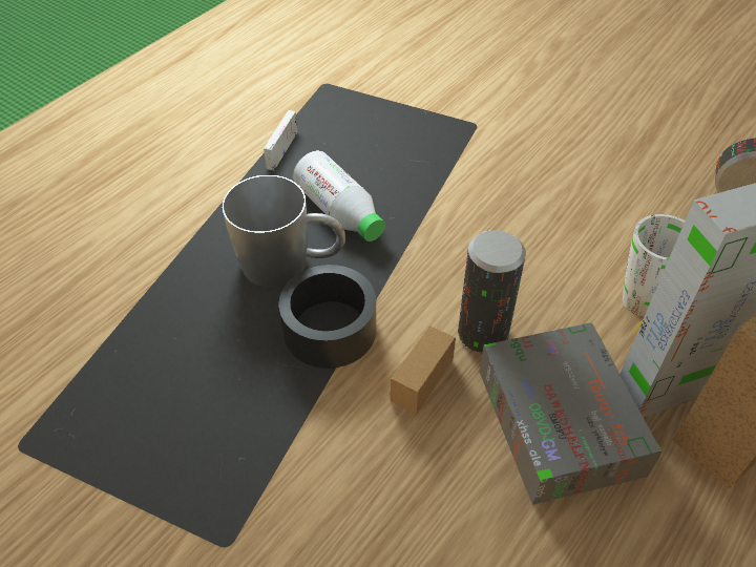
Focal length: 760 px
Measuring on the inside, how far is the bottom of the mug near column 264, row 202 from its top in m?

about 0.092 m

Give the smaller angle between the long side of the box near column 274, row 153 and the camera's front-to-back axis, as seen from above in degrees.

about 18°

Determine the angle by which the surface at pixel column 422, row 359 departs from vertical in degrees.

about 90°

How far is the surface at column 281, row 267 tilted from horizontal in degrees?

about 84°

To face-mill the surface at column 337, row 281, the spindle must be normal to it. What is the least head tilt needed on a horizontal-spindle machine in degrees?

about 0°

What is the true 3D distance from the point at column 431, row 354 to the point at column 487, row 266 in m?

about 0.109 m

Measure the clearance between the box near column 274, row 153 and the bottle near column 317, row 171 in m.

about 0.052 m

